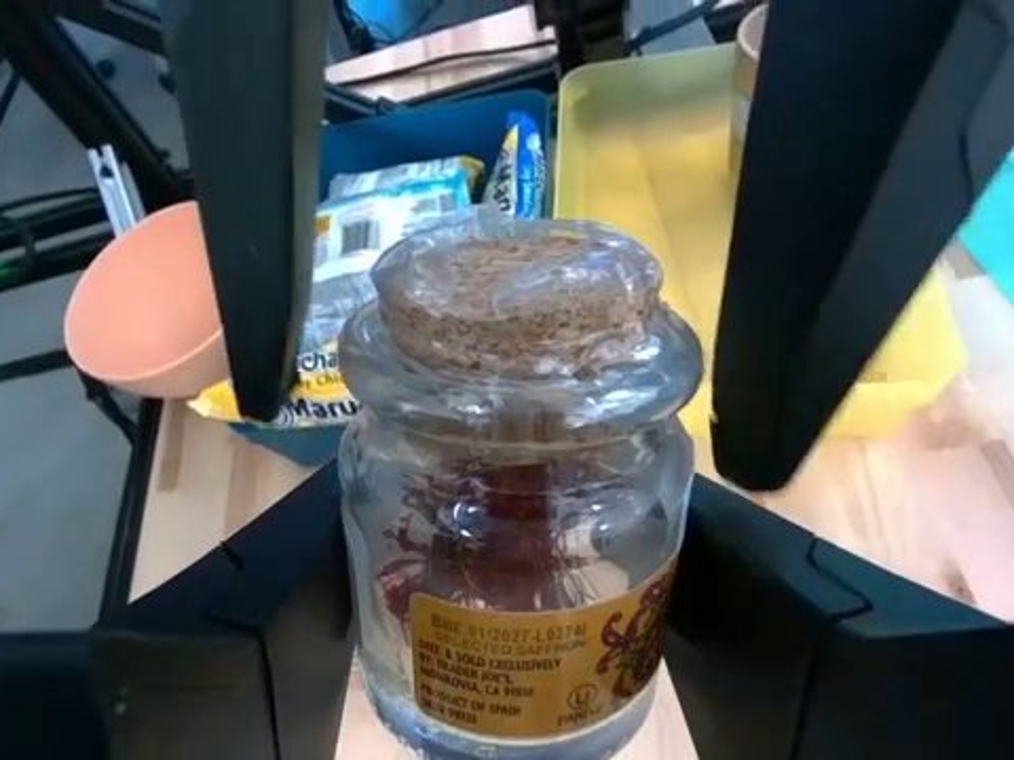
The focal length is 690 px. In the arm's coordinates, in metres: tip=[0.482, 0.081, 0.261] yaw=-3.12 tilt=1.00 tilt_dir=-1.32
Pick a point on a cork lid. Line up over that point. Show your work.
Cork lid: at (516, 307)
Spot straight below the gripper: (511, 490)
Offset right in the picture ≈ 0.014 m
Offset up in the picture ≈ -0.006 m, after correcting for the viewing angle (in raw pixels, the point is above the landing spot)
Picture right, in the arm's axes = (cos(yaw), sin(yaw)) = (cos(-3.12), sin(-3.12)) = (-1.000, -0.022)
Picture up, in the arm's axes = (-sin(yaw), cos(yaw)) = (0.022, -1.000)
Move = offset right × picture right + offset up × picture up = 0.014 × (-1.000, -0.022) + (-0.006) × (0.022, -1.000) = (-0.014, 0.006) m
New position = tip + move = (0.482, 0.081) + (-0.014, 0.006) = (0.468, 0.087) m
Length of the move = √((-0.014)² + 0.006²) = 0.015 m
Lined up before the move (within 0.02 m)? 0.015 < 0.02, so yes
